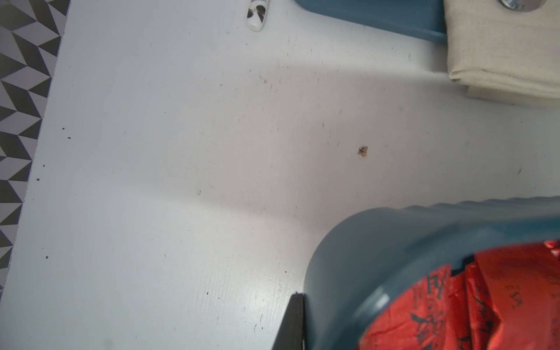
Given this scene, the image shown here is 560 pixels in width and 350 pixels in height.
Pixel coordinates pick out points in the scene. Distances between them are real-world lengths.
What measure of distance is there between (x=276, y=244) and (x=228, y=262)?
50 mm

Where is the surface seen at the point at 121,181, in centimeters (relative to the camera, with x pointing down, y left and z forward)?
(0.1, 17.5, 20.6)

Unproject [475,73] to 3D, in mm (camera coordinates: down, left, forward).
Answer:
(-83, -155, 161)

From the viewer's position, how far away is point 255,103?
19.9 centimetres

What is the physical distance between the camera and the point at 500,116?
183 millimetres

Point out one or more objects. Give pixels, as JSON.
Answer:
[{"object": "storage box", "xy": [364, 257]}]

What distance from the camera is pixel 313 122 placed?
0.637 feet

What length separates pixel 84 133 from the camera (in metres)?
0.212

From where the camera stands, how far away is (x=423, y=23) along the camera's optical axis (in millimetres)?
186

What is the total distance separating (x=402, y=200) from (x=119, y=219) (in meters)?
0.284

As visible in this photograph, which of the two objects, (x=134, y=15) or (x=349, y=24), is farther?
(x=134, y=15)

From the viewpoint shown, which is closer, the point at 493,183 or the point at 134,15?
the point at 493,183

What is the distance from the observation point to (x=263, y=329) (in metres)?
0.187

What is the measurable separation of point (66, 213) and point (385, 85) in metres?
0.353

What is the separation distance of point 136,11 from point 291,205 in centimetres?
26.3

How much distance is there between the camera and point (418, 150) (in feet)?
0.610

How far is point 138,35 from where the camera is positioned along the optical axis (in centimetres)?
21.5
